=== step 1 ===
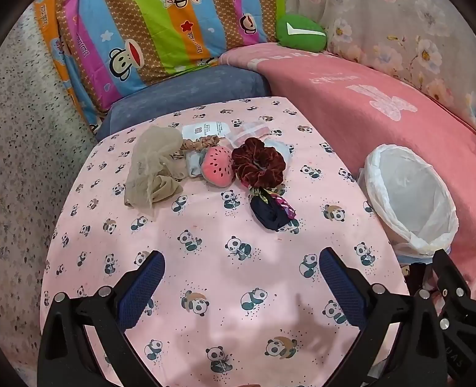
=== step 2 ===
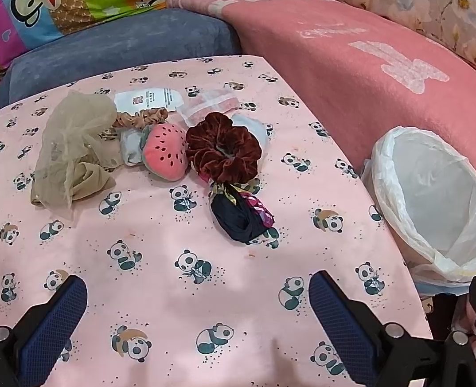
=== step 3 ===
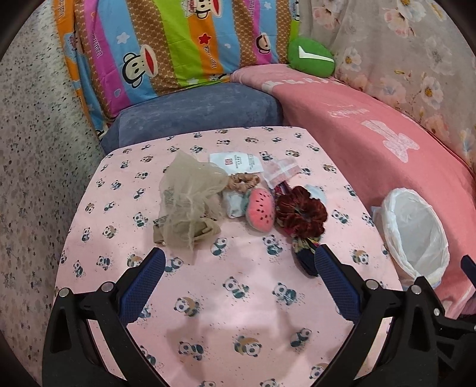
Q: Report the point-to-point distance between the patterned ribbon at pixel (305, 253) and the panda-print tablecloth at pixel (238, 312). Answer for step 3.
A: 0.124 meters.
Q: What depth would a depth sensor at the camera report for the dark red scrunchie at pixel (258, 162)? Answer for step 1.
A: 0.280 meters.
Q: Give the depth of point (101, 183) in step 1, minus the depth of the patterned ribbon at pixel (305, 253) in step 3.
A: 0.140 meters.
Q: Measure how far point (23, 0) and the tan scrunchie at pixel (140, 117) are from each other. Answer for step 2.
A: 0.838 meters.
